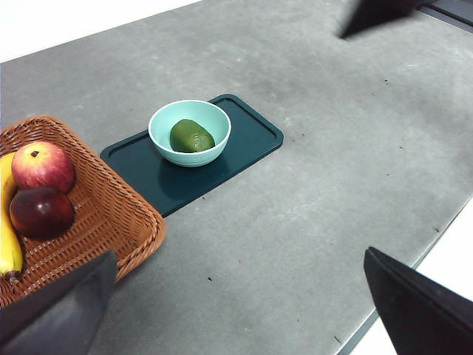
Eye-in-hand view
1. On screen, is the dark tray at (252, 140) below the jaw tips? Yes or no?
No.
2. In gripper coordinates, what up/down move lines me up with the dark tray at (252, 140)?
Down by 66 millimeters.
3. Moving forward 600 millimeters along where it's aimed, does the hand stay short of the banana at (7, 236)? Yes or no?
No.
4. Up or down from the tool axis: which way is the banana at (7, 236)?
Down.
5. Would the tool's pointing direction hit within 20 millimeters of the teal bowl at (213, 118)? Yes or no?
No.
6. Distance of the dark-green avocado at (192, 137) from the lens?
About 488 millimeters.
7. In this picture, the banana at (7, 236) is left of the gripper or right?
Left.
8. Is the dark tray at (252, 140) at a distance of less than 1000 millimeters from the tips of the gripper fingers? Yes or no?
Yes.
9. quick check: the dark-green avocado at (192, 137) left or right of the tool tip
Left.
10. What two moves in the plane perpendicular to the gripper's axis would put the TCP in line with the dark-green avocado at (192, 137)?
Left by 74 millimeters, down by 44 millimeters.
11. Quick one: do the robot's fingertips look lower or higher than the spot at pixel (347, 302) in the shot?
Higher.
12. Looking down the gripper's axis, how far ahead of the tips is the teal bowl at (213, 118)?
About 414 millimeters.
